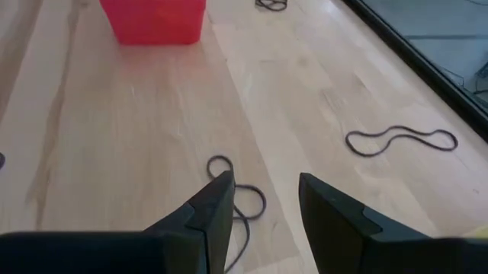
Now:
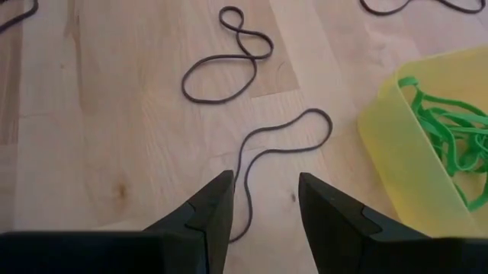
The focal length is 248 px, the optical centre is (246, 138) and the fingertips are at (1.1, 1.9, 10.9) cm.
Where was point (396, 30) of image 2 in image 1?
[387, 174]
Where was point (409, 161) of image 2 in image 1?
out of view
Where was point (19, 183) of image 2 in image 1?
out of view
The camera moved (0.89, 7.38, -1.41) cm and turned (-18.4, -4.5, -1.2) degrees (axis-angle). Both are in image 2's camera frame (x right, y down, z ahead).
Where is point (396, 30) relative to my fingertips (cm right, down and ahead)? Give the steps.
Same point in image 1: (387, 174)
Lens distortion: small
With the camera's turn undone = (387, 174) rotated by (18.4, 4.5, 1.2) degrees = (415, 97)
Shift in y = 97 - 30 = 67 px
Pixels from centre = 97 - 138 = -41 px
Depth = (focal length · move down - pixels from centre · move ahead) / shift = (248 · 7.38 - (-41) · (-1.41)) / 67 = (1830.24 - 57.81) / 67 = 1772.43 / 67 = 26.5 cm
Right of the camera ≈ 16.4 cm
Down from the camera ≈ -11.7 cm
From the fingertips = (right, down, depth) - fingertips = (16.4, -11.7, 26.5) - (1.1, 1.9, 10.9) = (15.3, -13.6, 15.6) cm
If I closed now, would that point be between the fingertips? no
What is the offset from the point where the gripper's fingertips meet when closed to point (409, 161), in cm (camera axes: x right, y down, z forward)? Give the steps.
Same point in image 1: out of view, so can't triangulate
Depth by eye ≈ 16.7 cm
Right of the camera = (x - centre x) · depth / focal length = (409 - 246) · 16.7 / 248 = 11.0 cm
Down from the camera = (y - centre y) · depth / focal length = (161 - 138) · 16.7 / 248 = 1.5 cm
From the fingertips = (right, down, depth) - fingertips = (11.0, 1.5, 16.7) - (1.1, 1.9, 10.9) = (9.9, -0.4, 5.8) cm
If I closed now, would that point be between the fingertips? no
